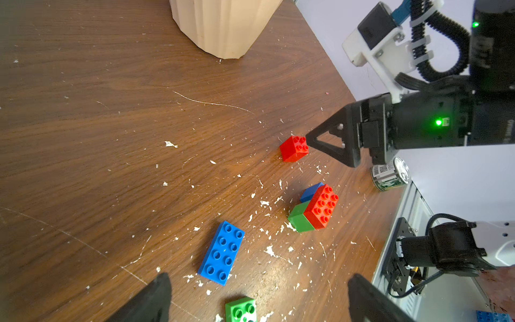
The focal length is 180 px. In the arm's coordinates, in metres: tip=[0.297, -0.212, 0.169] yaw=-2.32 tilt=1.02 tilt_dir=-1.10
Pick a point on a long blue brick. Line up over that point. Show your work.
Long blue brick: at (215, 269)
Going straight down, the gripper lands at: (196, 270)
Gap right in the image ≈ 0.018 m
Gap up in the image ≈ 0.001 m
Image right, in the arm's axes = (cos(yaw), sin(yaw)) = (cos(-2.32), sin(-2.32)) = (-0.681, -0.732)
Image up, in the arm's axes = (-sin(yaw), cos(yaw)) = (0.732, -0.681)
Move = gap right × image right + gap up × image up = 0.018 × (-0.681, -0.732) + 0.001 × (0.732, -0.681) = (-0.012, -0.014) m
Target = tip + move = (0.297, -0.212) + (-0.012, -0.014) = (0.285, -0.226) m
Length of the move = √((-0.012)² + (-0.014)²) = 0.018 m
Lined up already (within 0.02 m)? 0.018 < 0.02, so yes
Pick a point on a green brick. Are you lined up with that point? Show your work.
Green brick: at (240, 310)
Going straight down, the gripper lands at: (196, 270)
Gap right in the image ≈ 0.051 m
Gap up in the image ≈ -0.037 m
Image right, in the arm's axes = (cos(yaw), sin(yaw)) = (cos(-2.32), sin(-2.32)) = (-0.681, -0.732)
Image up, in the arm's axes = (-sin(yaw), cos(yaw)) = (0.732, -0.681)
Move = gap right × image right + gap up × image up = 0.051 × (-0.681, -0.732) + (-0.037) × (0.732, -0.681) = (-0.062, -0.012) m
Target = tip + move = (0.297, -0.212) + (-0.062, -0.012) = (0.235, -0.224) m
Length of the move = √((-0.062)² + (-0.012)²) = 0.063 m
Lined up (within 0.02 m)? 0.063 ≥ 0.02, so no
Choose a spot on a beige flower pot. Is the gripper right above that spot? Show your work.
Beige flower pot: at (224, 25)
Going straight down, the gripper lands at: (196, 270)
Gap right in the image ≈ -0.022 m, ignoring height (the point only appears right of the landing spot because of the viewpoint)
Gap up in the image ≈ 0.321 m
Image right, in the arm's axes = (cos(yaw), sin(yaw)) = (cos(-2.32), sin(-2.32)) = (-0.681, -0.732)
Image up, in the arm's axes = (-sin(yaw), cos(yaw)) = (0.732, -0.681)
Move = gap right × image right + gap up × image up = -0.022 × (-0.681, -0.732) + 0.321 × (0.732, -0.681) = (0.250, -0.202) m
Target = tip + move = (0.297, -0.212) + (0.250, -0.202) = (0.547, -0.414) m
Length of the move = √(0.250² + (-0.202)²) = 0.321 m
Lined up (within 0.02 m)? 0.321 ≥ 0.02, so no
